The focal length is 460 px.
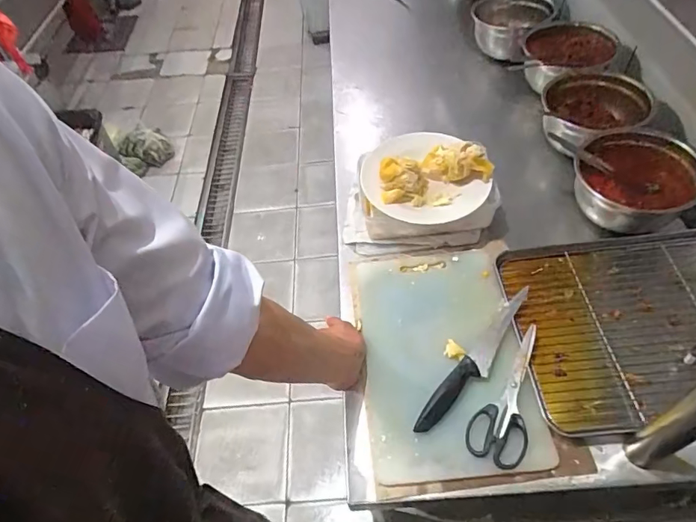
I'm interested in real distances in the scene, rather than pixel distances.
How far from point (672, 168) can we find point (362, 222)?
517 mm

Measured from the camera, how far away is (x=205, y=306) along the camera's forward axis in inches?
13.93

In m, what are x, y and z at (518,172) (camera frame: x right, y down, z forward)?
(0.382, -0.199, 1.026)

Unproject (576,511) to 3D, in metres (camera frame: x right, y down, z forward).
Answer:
(0.402, 0.440, 0.808)

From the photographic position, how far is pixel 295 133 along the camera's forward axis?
2.480m

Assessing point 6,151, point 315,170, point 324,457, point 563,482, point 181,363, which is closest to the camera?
point 6,151

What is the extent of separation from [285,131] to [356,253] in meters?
1.877

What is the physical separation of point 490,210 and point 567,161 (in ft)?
0.909

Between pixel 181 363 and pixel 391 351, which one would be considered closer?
pixel 181 363

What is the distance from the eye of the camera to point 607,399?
621 mm

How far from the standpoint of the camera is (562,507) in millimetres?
814

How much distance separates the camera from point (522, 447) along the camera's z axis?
1.902 feet

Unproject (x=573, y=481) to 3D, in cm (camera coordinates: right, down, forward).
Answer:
(28.0, 27.4, 57.1)

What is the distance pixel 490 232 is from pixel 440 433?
1.202 ft

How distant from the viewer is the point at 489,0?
3.818 ft

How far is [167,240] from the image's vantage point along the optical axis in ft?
1.070

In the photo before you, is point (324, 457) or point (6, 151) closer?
point (6, 151)

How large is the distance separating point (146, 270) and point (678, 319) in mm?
729

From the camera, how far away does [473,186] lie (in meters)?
0.786

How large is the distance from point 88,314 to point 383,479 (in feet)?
1.508

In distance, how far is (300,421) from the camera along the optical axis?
149.5 cm

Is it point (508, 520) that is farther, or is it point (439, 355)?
point (508, 520)

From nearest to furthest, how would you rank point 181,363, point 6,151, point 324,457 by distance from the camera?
point 6,151 < point 181,363 < point 324,457
